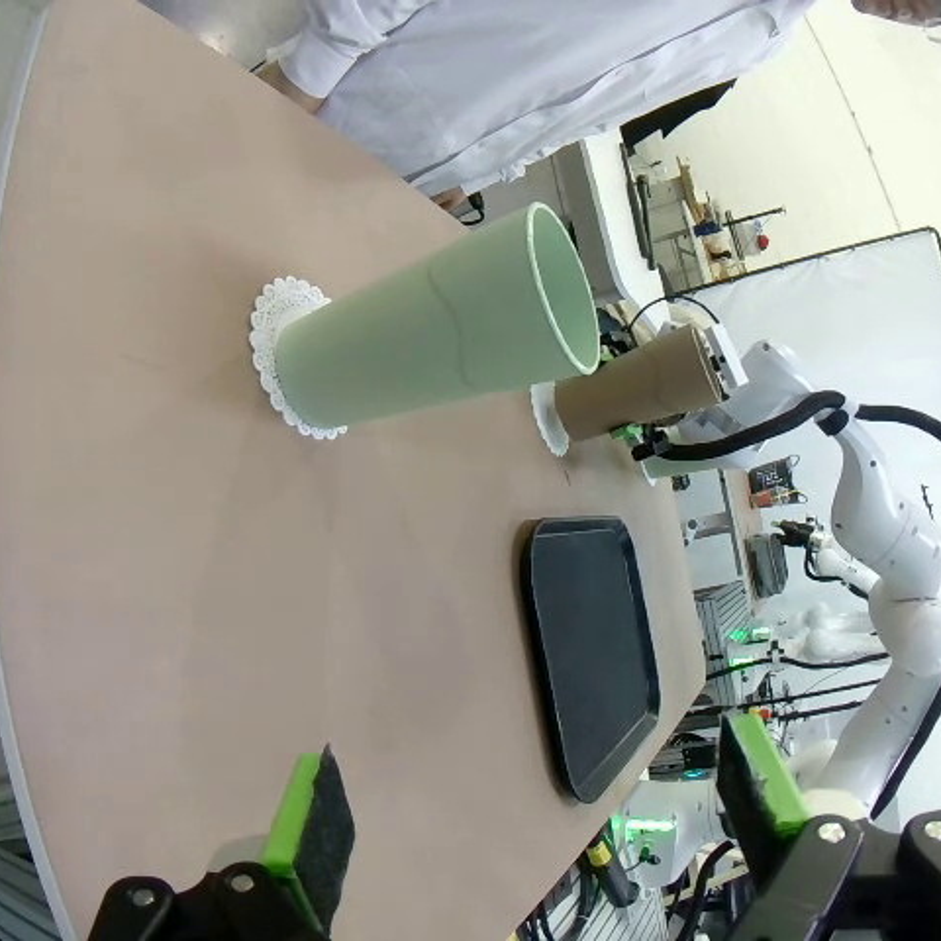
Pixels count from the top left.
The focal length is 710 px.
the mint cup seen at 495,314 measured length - 6.7 inches
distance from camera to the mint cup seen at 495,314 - 12.1 inches
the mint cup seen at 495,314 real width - 2.7 inches
